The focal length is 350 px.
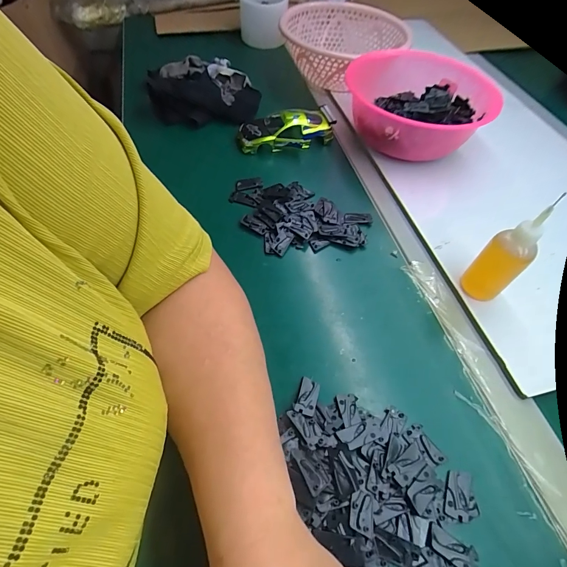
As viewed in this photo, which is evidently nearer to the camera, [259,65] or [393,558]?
[393,558]

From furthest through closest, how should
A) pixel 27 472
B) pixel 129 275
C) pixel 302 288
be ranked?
pixel 302 288 → pixel 129 275 → pixel 27 472

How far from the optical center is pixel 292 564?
186 millimetres

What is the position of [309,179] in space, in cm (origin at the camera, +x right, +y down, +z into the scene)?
(3.7, -14.8, 49.6)

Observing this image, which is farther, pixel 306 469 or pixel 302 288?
pixel 302 288

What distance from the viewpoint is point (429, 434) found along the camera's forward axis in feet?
0.930

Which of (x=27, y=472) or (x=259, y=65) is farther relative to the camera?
(x=259, y=65)

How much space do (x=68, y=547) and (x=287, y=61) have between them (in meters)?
0.721

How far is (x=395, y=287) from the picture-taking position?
1.190 ft

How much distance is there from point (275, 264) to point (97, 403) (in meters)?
0.243

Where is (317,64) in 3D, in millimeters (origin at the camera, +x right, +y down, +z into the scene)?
(49, -317, 508)

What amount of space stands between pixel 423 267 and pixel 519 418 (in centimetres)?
16.4

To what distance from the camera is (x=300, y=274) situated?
377 mm

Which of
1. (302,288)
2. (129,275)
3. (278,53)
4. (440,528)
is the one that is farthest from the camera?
(278,53)

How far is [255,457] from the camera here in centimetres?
21.1

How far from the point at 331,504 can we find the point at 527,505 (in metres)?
0.147

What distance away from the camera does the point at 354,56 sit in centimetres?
47.1

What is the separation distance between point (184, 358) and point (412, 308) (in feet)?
0.752

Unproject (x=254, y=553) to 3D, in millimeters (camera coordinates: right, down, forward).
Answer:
(-15, 139, 181)

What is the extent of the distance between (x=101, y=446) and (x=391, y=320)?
26.7 centimetres

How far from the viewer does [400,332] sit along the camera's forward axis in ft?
1.105

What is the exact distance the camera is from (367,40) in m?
0.588

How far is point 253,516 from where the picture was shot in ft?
0.620
